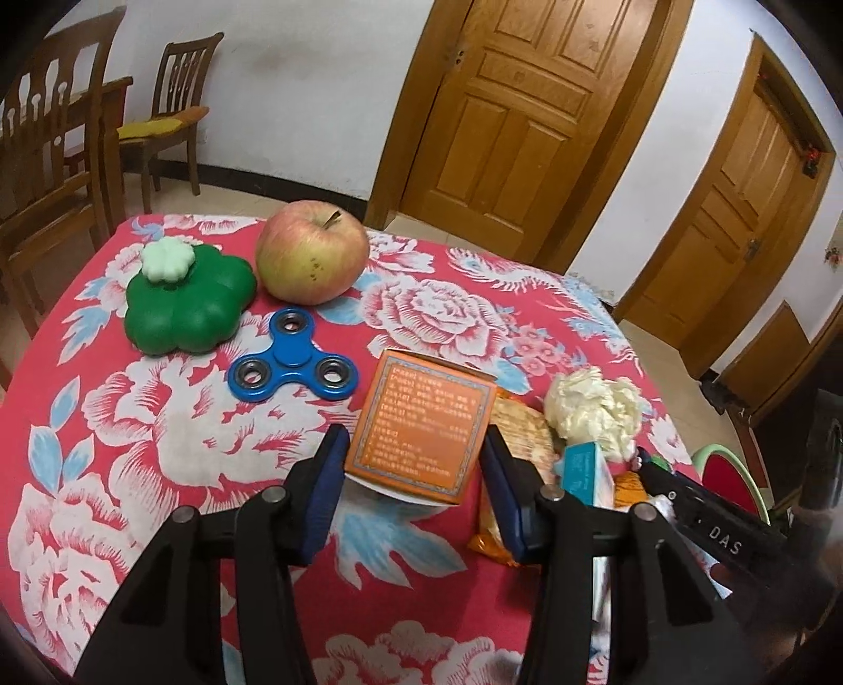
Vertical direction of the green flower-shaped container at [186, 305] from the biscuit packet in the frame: up
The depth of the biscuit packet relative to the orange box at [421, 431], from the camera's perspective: farther.
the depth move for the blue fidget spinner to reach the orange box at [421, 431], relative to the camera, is closer
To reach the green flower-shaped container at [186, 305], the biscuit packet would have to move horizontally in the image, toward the left.
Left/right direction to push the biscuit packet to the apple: left.
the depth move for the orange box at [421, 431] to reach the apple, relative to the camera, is farther
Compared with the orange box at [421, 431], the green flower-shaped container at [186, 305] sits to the left in the photo.
